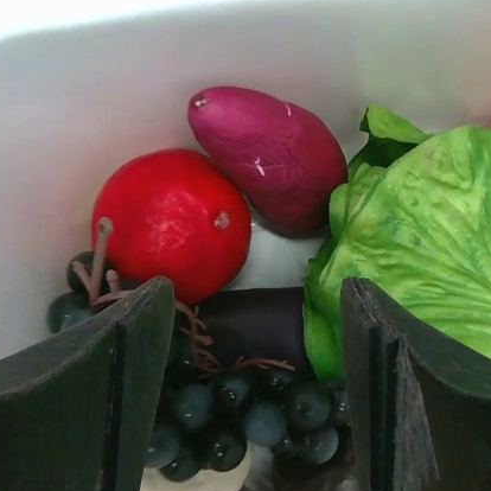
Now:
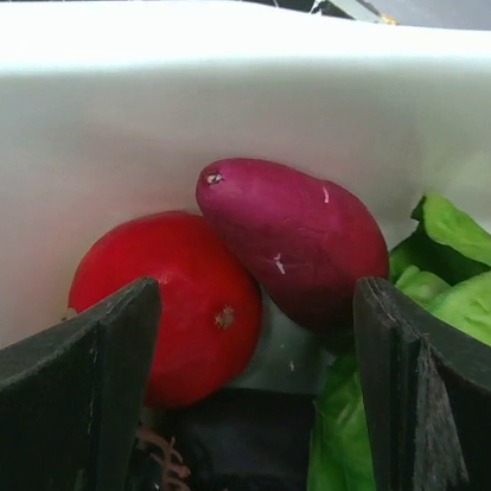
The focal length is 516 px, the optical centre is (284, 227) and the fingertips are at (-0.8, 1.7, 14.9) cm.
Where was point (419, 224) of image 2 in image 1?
[368, 134]
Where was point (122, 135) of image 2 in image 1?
[130, 76]
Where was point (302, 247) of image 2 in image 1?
[275, 151]
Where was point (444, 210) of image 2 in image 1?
[383, 115]
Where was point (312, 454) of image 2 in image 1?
[305, 319]
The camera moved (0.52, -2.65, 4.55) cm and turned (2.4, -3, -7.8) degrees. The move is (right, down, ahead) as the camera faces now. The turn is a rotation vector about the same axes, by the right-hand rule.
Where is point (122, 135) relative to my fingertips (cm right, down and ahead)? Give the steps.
Same point in image 1: (130, 76)
Lens distortion: small
With the camera's turn undone = (130, 76) rotated by (-2.4, 3, 7.8) degrees = (180, 84)
Parallax in x = 180 − 122 = 58 px
Pixels from centre = 180 − 284 = -104 px
Depth = (focal length × move right − pixels from centre × move ahead) / parallax = (516 × 0.52 − (-104) × 4.55) / 58 = (268.32 − (-473.2)) / 58 = 741.52 / 58 = 12.8 cm
Right of the camera = (x − centre x) × depth / focal length = (122 − 284) × 12.8 / 516 = -4.0 cm
Down from the camera = (y − centre y) × depth / focal length = (135 − 227) × 12.8 / 516 = -2.3 cm
From the fingertips = (right, down, depth) − fingertips = (-4.0, -2.3, 12.8) − (-0.8, 1.7, 14.9) = (-3.2, -4.0, -2.1) cm
Between the fingers? no
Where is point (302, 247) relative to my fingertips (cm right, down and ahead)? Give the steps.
Same point in image 1: (275, 151)
Lens distortion: small
With the camera's turn undone = (275, 151) rotated by (-2.4, 3, 7.8) degrees = (311, 174)
Parallax in y = 174 − 247 = -73 px
Pixels from centre = 174 − 227 = -53 px
Depth = (focal length × move down − pixels from centre × move ahead) / parallax = (516 × (-2.65) − (-53) × 4.55) / (-73) = (-1367.4 − (-241.15)) / (-73) = -1126.25 / (-73) = 15.4 cm
Right of the camera = (x − centre x) × depth / focal length = (302 − 284) × 15.4 / 516 = 0.5 cm
Down from the camera = (y − centre y) × depth / focal length = (247 − 227) × 15.4 / 516 = 0.6 cm
From the fingertips = (right, down, depth) − fingertips = (0.5, 0.6, 15.4) − (-0.8, 1.7, 14.9) = (1.3, -1.1, 0.5) cm
Between the fingers? maybe
